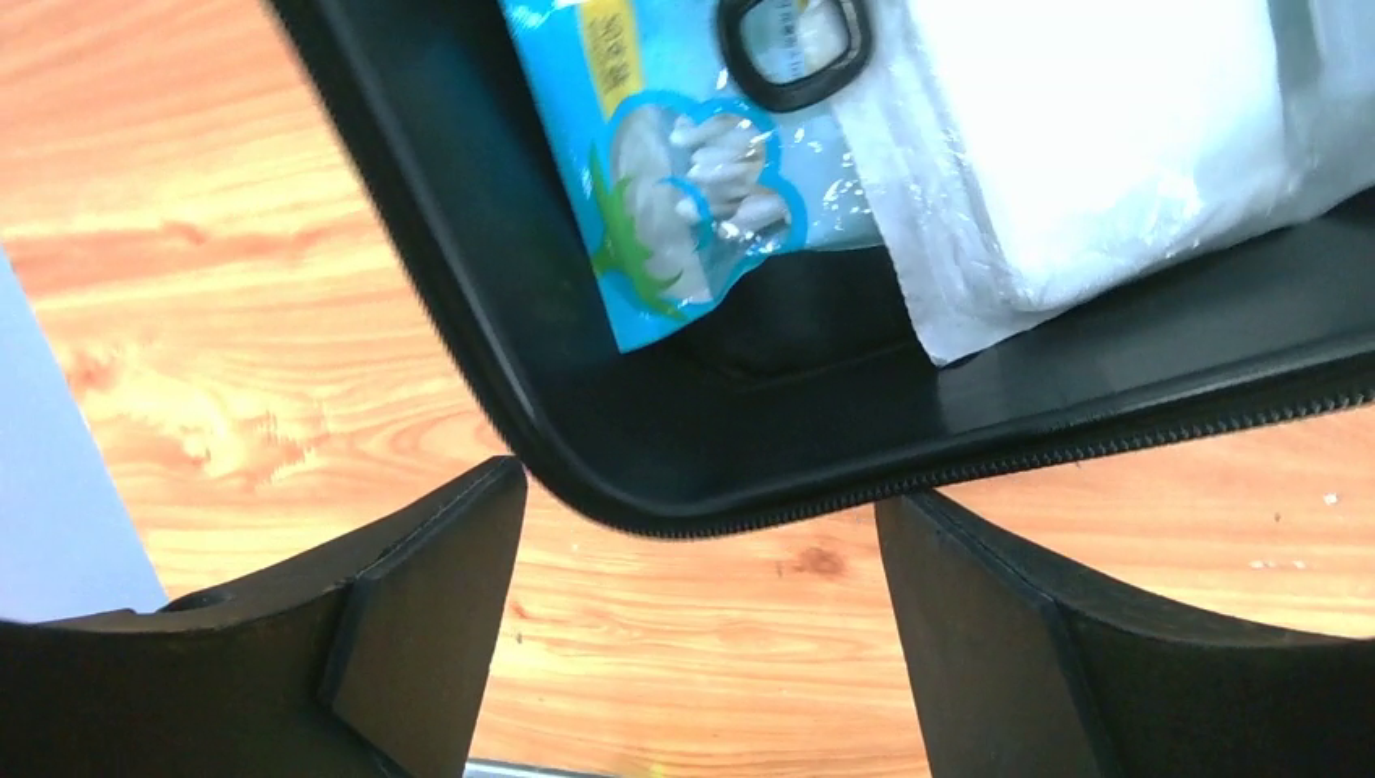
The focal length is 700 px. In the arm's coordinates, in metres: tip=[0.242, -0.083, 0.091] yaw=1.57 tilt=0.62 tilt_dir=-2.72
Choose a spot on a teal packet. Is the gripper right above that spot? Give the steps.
Teal packet: at (709, 182)
Where the gripper would land: (720, 450)
Error right in the picture ≈ -0.009 m
Error up in the picture ≈ 0.061 m
Picture right, in the arm's axes = (cos(yaw), sin(yaw)) = (cos(1.57), sin(1.57)) = (0.001, 1.000)
Picture up, in the arm's axes = (-sin(yaw), cos(yaw)) = (-1.000, 0.001)
Move = error right × picture right + error up × picture up = -0.009 × (0.001, 1.000) + 0.061 × (-1.000, 0.001) = (-0.061, -0.009) m
Target = tip + move = (0.242, -0.083) + (-0.061, -0.009) = (0.181, -0.092) m
Length of the move = √((-0.061)² + (-0.009)²) = 0.062 m
Lined up (within 0.02 m)? 0.062 ≥ 0.02, so no
